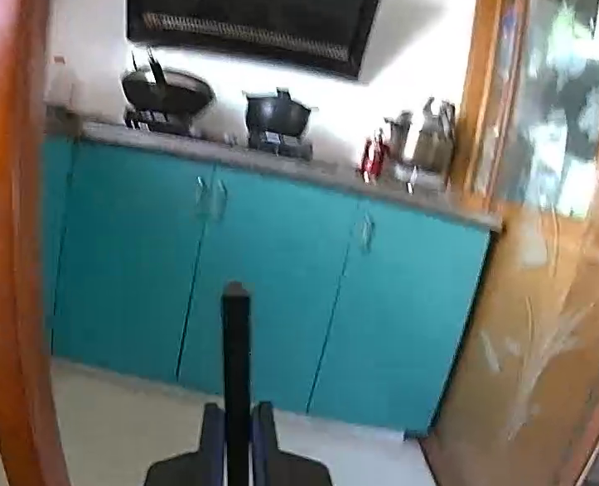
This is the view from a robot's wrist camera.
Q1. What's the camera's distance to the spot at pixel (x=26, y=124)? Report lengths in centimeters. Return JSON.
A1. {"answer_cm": 21.1}

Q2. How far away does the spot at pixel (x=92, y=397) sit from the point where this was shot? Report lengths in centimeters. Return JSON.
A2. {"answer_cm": 130.1}

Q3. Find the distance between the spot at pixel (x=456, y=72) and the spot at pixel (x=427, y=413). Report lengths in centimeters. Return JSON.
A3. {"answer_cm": 124.5}

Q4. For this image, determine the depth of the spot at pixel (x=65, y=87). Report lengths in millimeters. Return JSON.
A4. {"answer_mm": 1718}

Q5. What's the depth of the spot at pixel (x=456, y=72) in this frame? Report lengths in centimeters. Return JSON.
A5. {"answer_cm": 182.4}

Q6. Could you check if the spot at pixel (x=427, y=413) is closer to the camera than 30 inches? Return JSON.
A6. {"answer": false}

